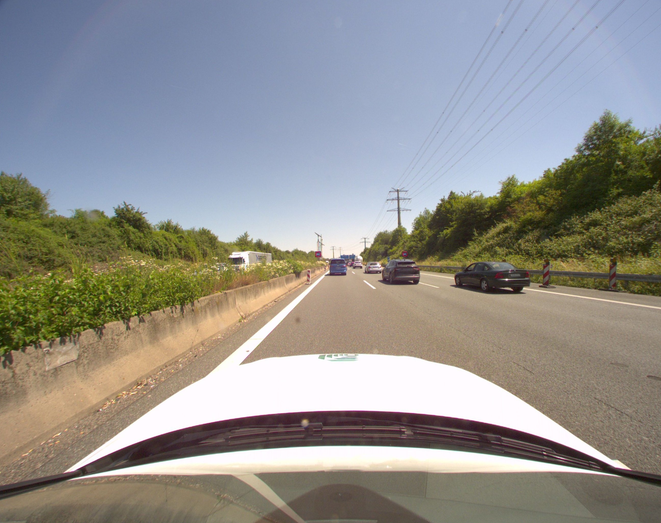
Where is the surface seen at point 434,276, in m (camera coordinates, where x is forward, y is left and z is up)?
(23.13, -9.77, -1.37)

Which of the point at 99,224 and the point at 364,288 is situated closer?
the point at 364,288

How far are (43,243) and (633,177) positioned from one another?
49.0 meters

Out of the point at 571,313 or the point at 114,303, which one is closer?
the point at 114,303

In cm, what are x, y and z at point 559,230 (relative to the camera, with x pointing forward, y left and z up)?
(2168, -2047, 273)

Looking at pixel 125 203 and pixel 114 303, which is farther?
pixel 125 203

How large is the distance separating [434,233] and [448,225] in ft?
12.3

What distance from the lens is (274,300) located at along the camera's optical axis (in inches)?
388

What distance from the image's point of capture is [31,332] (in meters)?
2.27

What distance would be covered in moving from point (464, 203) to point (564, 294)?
32561mm

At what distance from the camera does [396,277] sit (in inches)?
607

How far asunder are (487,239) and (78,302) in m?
35.2

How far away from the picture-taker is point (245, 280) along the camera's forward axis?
27.4 ft

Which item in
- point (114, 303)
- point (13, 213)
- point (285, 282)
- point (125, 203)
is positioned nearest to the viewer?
point (114, 303)

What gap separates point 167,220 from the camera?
45.7 meters

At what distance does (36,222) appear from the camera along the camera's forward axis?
75.6 feet

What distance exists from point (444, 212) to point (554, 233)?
2678 centimetres

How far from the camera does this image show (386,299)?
9.77 metres

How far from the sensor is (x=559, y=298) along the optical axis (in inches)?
361

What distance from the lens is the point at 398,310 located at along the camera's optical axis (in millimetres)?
7485

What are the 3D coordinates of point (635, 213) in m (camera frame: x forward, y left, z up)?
(15.81, -19.94, 3.11)

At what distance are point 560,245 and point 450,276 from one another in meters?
8.02

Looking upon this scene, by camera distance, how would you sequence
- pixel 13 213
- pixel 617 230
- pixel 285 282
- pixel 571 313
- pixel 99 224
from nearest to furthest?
pixel 571 313
pixel 285 282
pixel 617 230
pixel 13 213
pixel 99 224
